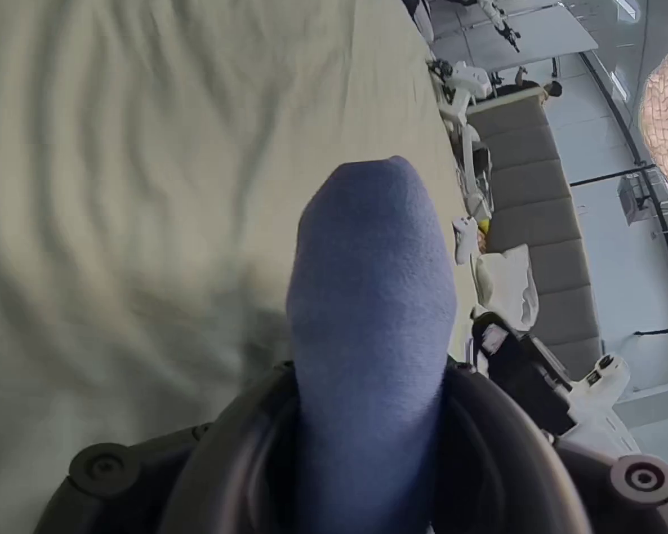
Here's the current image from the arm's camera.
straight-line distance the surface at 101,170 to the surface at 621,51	8763 mm.
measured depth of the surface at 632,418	3834 mm.
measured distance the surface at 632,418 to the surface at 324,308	7320 mm.
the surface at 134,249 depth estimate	142 mm.
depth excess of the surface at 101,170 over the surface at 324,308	41 mm.
